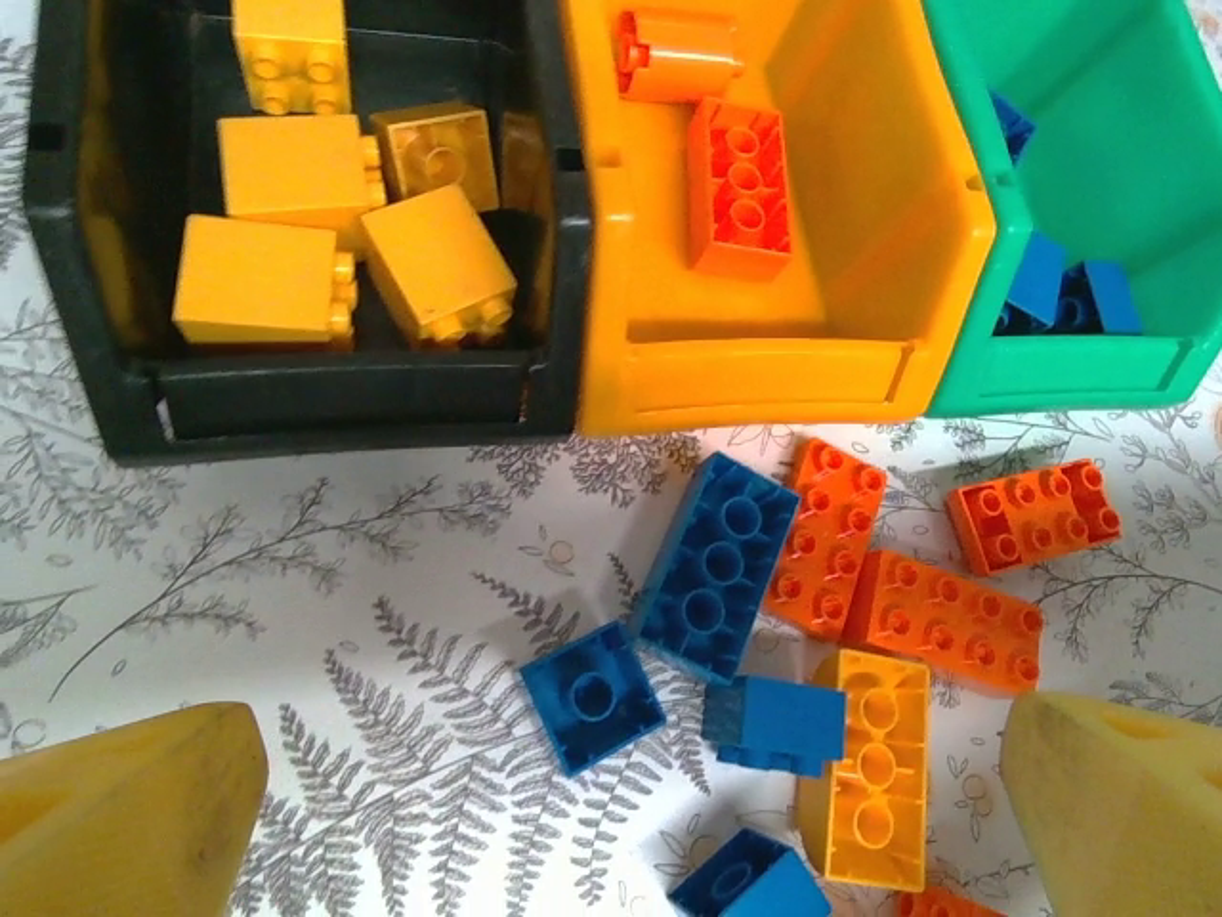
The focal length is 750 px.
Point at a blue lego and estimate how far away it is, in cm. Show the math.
Location: (722, 543)
Edge pixels: (661, 548), (767, 587)
Span in the image = sqrt((767 - 661)**2 + (587 - 548)**2) = 113 px
Physical span ~ 3.4 cm
Distance from the camera = focal length * physical span / span in the image = 750 * 3.4 / 113 = 22.6 cm
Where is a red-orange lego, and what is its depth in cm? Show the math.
Location: (1033, 516)
Edge pixels: (1023, 472), (1045, 561)
Span in the image = sqrt((1045 - 1023)**2 + (561 - 472)**2) = 92 px
Physical span ~ 3.2 cm
Distance from the camera = focal length * physical span / span in the image = 750 * 3.2 / 92 = 26.1 cm
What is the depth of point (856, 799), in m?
0.218
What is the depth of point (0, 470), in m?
0.203
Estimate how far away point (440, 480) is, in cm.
23.3
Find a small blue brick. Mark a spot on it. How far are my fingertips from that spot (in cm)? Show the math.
Where the fingertips would meet: pixel (631, 732), depth ~ 9.4 cm
Small blue brick: pixel (592, 696), depth ~ 20.7 cm
Forward = object depth - fingertip depth = 20.7 - 9.4 = 11.3 cm
Right of the fingertips ~ -0.9 cm
Down from the fingertips ~ 3.1 cm
Distance = sqrt(forward**2 + right**2 + down**2) = sqrt(11.3**2 + (-0.9)**2 + 3.1**2) = 11.8 cm
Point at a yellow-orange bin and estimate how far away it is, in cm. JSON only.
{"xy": [655, 314], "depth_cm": 26.5}
